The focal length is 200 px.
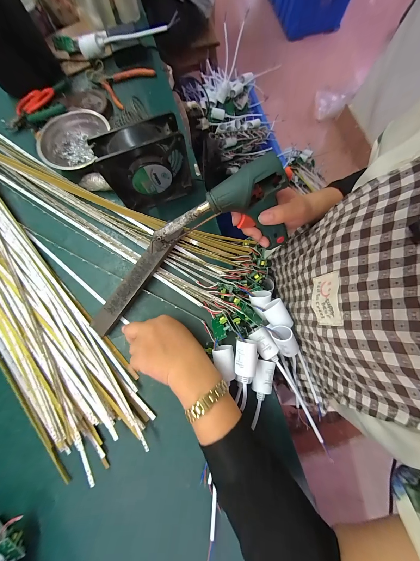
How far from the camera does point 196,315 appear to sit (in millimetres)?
321

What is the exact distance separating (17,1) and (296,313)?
0.730m

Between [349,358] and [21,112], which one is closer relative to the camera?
[349,358]

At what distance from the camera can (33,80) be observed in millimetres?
409

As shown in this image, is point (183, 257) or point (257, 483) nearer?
point (257, 483)

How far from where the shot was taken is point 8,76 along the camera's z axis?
395mm

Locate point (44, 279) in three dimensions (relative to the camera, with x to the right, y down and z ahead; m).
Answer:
(-0.271, -0.002, 0.327)

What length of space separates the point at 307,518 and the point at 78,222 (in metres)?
0.476

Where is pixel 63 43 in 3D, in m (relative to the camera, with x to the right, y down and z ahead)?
(-0.307, -0.497, 0.421)

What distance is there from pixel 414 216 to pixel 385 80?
4.472 ft

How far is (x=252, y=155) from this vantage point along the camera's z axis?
75.1cm

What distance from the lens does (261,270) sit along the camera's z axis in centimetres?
34.0

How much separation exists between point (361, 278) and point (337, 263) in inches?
1.27

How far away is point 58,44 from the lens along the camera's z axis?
1.387 feet

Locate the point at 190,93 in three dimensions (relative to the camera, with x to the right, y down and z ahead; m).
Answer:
(-0.084, -0.788, 0.845)

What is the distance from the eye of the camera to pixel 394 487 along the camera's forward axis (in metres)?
0.169

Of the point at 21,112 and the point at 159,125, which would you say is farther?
the point at 21,112

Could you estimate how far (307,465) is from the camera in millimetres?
852

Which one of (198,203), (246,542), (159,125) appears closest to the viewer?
(246,542)

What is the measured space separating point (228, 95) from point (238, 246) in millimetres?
701

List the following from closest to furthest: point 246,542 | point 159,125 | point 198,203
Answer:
point 246,542
point 159,125
point 198,203

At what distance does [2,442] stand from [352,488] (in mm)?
1154

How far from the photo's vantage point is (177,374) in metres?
0.227
